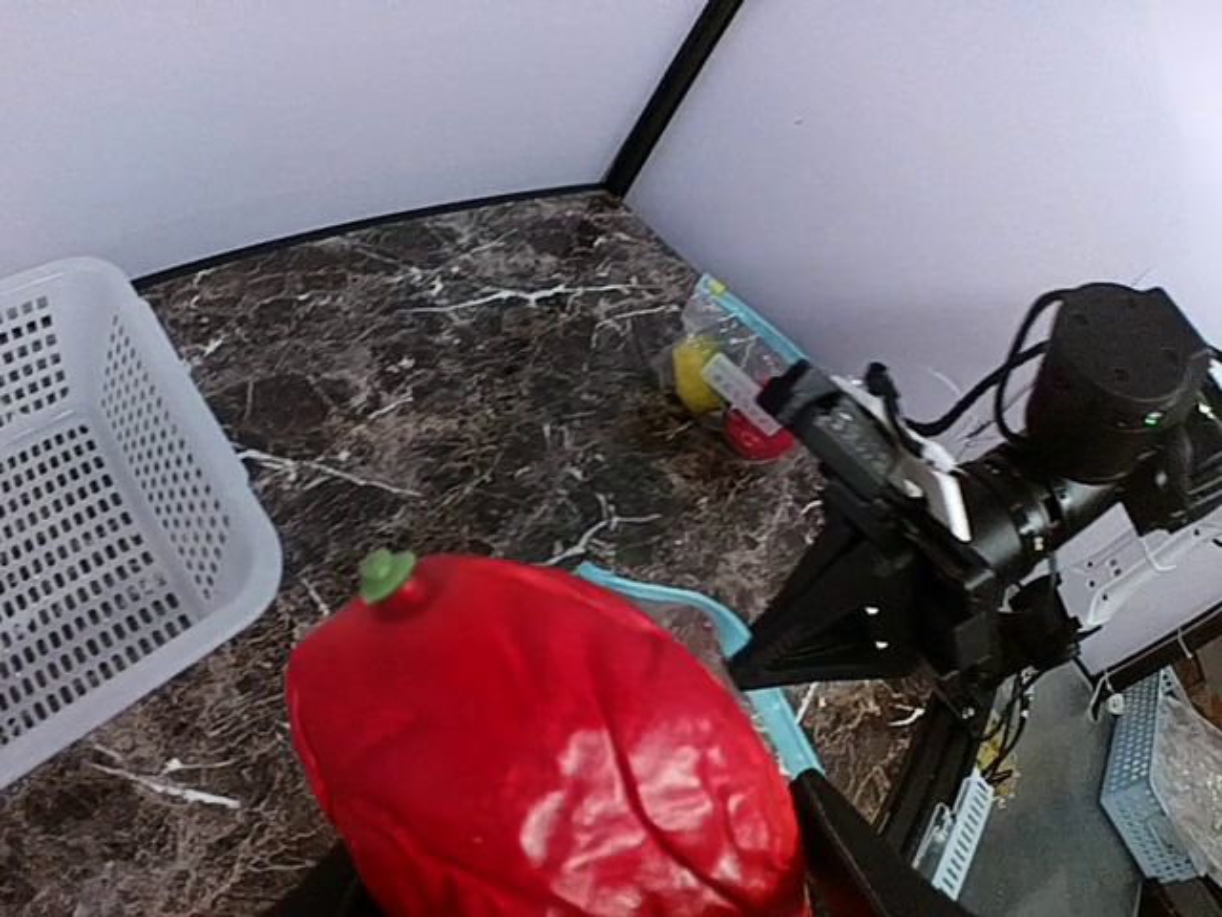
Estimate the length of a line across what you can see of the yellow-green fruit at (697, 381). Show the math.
Real span ≈ 7.1 cm
Endpoints: (693, 337), (700, 413)
Span in pixels = √((700 - 693)² + (413 - 337)²) = 76 px
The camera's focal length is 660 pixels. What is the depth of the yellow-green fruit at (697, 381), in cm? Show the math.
Distance from the camera = focal length · real span / span in pixels = 660 · 7.1 / 76 = 61.7 cm
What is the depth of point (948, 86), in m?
0.59
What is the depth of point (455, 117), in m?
0.60
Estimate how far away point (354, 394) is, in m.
0.47
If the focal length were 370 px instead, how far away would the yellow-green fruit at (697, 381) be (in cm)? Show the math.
Distance from the camera = focal length · real span / span in pixels = 370 · 7.1 / 76 = 34.6 cm
